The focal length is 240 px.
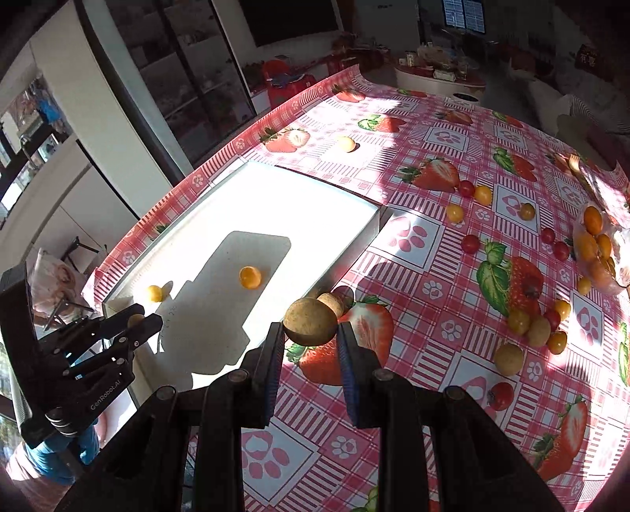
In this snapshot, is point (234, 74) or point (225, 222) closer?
point (225, 222)

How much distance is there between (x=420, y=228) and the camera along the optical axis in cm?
23.1

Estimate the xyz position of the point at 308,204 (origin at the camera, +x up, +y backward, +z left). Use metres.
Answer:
(0.074, -0.274, 0.001)

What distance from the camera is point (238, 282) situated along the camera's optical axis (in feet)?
0.782

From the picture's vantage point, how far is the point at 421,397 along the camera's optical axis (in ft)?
0.228

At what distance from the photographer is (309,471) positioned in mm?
134

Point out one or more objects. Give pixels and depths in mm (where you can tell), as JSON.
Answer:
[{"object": "strawberry tablecloth", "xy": [425, 236], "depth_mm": 224}, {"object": "brown fruit", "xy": [334, 303]}]

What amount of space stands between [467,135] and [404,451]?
0.465m

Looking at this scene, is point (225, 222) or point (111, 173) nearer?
point (225, 222)

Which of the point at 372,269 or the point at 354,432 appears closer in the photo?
the point at 354,432

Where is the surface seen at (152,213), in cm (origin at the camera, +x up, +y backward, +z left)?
(7.6, -27.5, 21.3)

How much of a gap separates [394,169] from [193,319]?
30.4 cm

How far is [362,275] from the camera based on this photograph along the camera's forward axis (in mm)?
217

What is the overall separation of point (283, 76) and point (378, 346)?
230.8 centimetres

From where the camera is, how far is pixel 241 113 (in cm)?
174.9

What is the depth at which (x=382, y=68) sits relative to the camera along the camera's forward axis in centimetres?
251.1

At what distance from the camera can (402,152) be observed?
309 mm

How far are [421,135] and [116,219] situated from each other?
1.512m
